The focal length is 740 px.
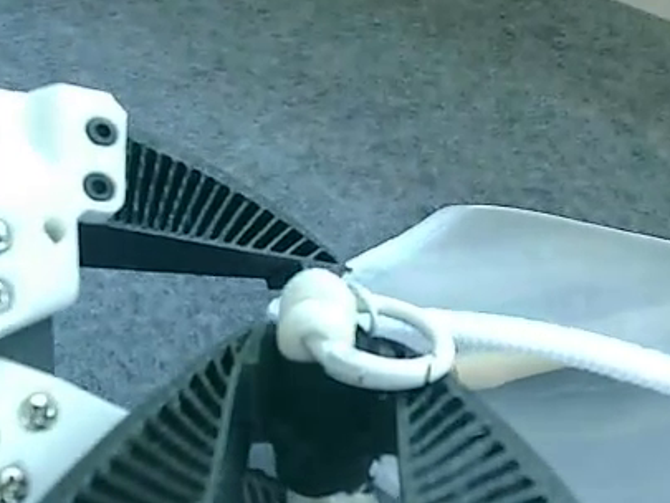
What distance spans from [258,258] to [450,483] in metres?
0.077

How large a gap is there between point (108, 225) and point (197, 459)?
59 millimetres

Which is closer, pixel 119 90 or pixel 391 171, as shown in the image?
pixel 391 171

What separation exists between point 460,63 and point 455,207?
0.114 meters

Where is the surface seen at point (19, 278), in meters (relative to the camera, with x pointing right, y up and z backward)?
(-0.046, -0.004, -0.112)

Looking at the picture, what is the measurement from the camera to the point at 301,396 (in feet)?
0.356

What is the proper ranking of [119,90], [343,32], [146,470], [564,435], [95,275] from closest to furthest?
[146,470] < [564,435] < [95,275] < [119,90] < [343,32]

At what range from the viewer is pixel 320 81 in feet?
1.308

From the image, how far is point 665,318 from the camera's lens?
28.6 cm

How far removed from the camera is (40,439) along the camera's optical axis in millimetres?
108

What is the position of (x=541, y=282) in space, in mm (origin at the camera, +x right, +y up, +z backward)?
(82, -12, -294)

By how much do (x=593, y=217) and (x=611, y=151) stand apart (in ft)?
0.160

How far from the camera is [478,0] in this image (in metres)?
0.455

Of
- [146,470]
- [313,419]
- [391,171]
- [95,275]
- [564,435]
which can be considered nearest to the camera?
[146,470]

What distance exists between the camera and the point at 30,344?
0.115 metres

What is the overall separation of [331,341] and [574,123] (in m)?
0.314

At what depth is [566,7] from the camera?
0.450 meters

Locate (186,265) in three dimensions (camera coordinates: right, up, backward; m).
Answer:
(-0.030, -0.003, -0.151)

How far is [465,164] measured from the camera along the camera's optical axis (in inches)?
14.10

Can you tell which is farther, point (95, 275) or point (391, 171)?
point (391, 171)

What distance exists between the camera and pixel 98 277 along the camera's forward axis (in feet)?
1.021

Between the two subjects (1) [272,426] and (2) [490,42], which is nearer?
(1) [272,426]
